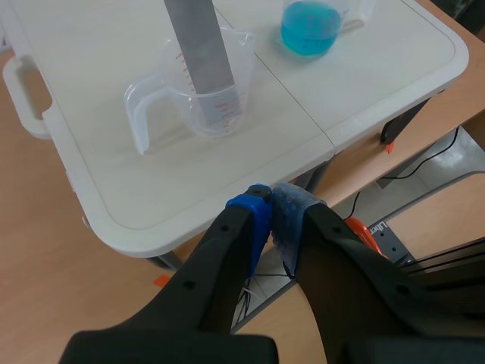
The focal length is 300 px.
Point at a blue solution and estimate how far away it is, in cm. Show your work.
Location: (311, 23)
Endpoints: (281, 28), (340, 28)
Apparent size = 340 - 281 = 59 px
True size ≈ 7.4 cm
Distance = focal length * true size / apparent size = 300 * 7.4 / 59 = 37.6 cm
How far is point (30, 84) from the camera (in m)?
0.380
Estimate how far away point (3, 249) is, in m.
0.495
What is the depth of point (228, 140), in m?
0.343
